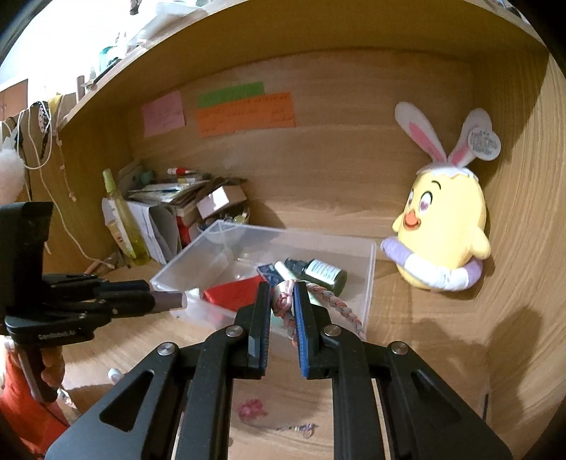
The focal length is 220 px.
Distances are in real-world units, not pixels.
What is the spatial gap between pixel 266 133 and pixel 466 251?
14.43 inches

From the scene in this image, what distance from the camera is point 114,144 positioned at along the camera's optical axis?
1.401ft

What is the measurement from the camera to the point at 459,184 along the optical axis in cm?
19.3

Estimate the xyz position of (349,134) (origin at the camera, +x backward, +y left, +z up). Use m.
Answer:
(-0.320, -0.117, 0.167)

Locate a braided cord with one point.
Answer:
(333, 304)

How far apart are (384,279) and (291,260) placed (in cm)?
15.0

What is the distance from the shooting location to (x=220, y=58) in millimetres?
251

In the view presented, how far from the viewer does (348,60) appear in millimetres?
249

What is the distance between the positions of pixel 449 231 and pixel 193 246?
0.349 metres

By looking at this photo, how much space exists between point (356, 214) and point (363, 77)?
24.9 cm

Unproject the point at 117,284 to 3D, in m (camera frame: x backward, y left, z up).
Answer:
(-0.166, 0.156, -0.047)

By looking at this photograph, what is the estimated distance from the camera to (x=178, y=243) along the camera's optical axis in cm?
41.6

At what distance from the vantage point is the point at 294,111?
1.079 ft

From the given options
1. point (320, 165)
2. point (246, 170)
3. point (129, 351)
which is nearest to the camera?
point (129, 351)

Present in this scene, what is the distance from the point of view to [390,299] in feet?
0.899

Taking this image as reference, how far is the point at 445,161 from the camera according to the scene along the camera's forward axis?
0.753 feet

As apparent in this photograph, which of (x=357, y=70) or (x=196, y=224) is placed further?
(x=196, y=224)

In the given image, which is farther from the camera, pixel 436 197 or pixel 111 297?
pixel 436 197
